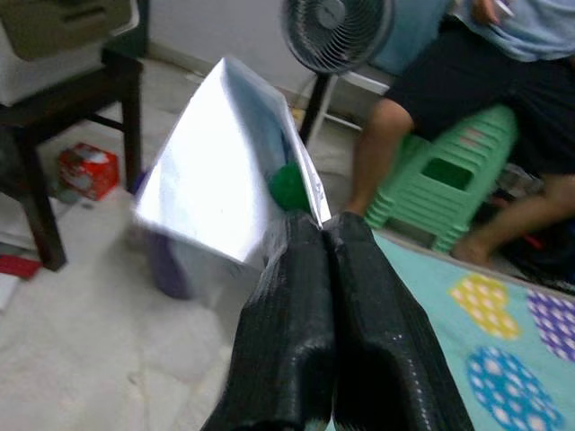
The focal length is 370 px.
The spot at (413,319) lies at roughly 6 centimeters from the camera.
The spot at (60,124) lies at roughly 77 centimeters from the camera.
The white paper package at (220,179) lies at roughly 12 centimeters from the camera.
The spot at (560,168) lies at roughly 100 centimeters from the camera.
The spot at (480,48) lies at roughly 99 centimeters from the camera.
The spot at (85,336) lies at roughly 85 centimeters from the camera.
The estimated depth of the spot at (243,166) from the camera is 12 centimeters.
